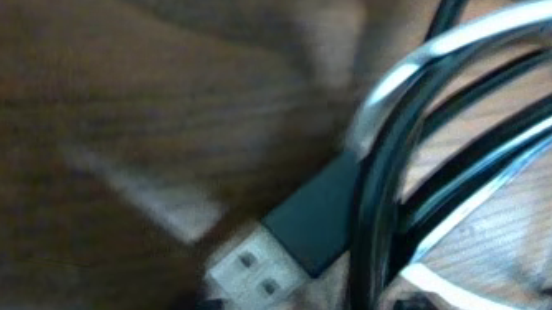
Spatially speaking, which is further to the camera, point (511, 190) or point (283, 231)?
point (511, 190)

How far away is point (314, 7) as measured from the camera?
88 mm

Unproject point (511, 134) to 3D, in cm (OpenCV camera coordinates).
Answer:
(4.2, -0.4, 9.4)

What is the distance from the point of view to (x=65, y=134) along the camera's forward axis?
7.4 centimetres

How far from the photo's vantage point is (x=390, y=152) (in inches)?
3.73

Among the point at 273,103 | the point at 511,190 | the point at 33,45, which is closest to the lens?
the point at 33,45

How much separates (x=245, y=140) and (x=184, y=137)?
11 millimetres

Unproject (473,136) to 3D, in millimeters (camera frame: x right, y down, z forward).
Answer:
(46, -4, 123)

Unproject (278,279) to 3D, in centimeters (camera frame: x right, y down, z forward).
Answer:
(0.1, 2.3, 10.0)

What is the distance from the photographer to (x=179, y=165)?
0.09 meters

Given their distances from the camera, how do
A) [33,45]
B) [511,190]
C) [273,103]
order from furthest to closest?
[511,190], [273,103], [33,45]

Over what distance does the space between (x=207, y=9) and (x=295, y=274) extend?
1.96 inches

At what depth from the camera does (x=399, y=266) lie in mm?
102

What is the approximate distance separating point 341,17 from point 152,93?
3.5cm

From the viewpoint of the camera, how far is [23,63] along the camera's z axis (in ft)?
0.22

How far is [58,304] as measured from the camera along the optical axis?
82mm

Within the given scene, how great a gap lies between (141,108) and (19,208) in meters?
0.02

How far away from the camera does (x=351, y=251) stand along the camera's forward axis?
3.81 inches

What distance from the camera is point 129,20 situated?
73 mm

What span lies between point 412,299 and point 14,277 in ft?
0.20

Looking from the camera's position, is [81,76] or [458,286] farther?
[458,286]
